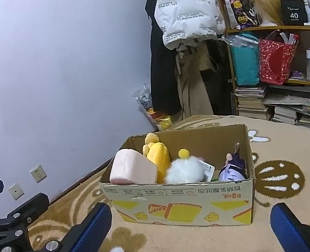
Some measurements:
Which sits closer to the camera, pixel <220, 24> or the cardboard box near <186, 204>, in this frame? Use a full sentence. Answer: Of pixel <220, 24> and the cardboard box near <186, 204>, the camera is closer to the cardboard box near <186, 204>.
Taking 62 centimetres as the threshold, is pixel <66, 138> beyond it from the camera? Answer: Yes
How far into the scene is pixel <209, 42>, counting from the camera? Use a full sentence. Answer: The distance between the lens and pixel <209, 42> is 119.2 centimetres.
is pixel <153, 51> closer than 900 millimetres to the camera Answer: No
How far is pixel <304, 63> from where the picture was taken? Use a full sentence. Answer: Pixel <304, 63> has a depth from the camera of 88.6 centimetres.
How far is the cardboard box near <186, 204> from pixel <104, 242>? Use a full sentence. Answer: Taking depth into account, the cardboard box near <186, 204> and pixel <104, 242> are 18.3 centimetres apart.
